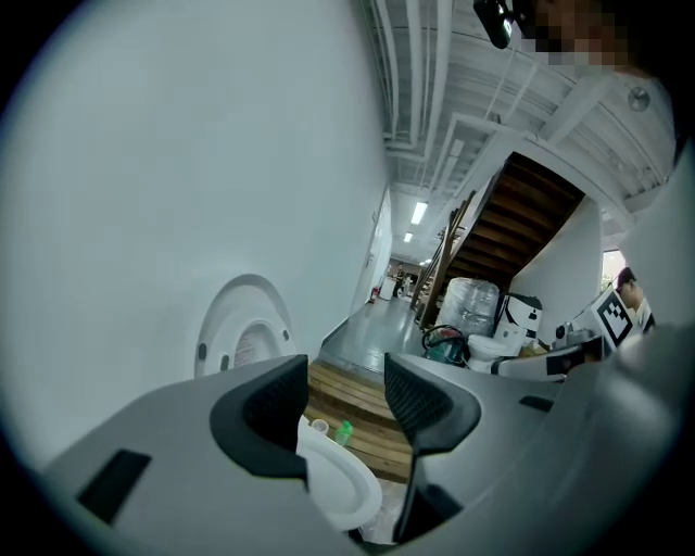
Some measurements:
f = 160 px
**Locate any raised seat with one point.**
(247, 339)

